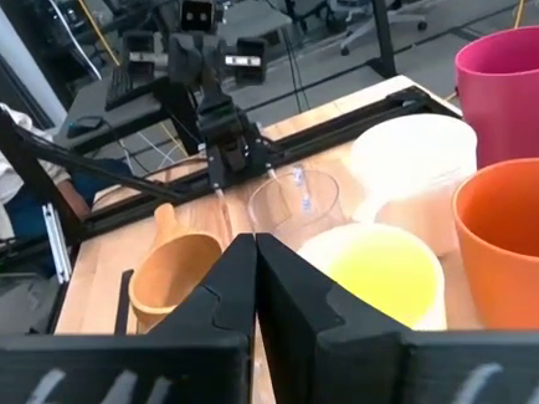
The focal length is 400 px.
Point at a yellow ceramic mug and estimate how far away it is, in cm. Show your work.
Pixel: (379, 261)
Edges: (329, 230), (444, 302)
Apparent size = √((444 - 329)² + (302 - 230)²) = 136 px
Physical size ≈ 7.7 cm
Distance = focal length × physical size / apparent size = 400 × 7.7 / 136 = 22.6 cm
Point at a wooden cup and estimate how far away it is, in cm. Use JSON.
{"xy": [185, 252], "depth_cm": 36.1}
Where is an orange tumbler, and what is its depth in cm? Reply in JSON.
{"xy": [530, 205], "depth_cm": 23.4}
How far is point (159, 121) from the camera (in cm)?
121.0
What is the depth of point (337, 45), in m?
3.53
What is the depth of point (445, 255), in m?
0.31
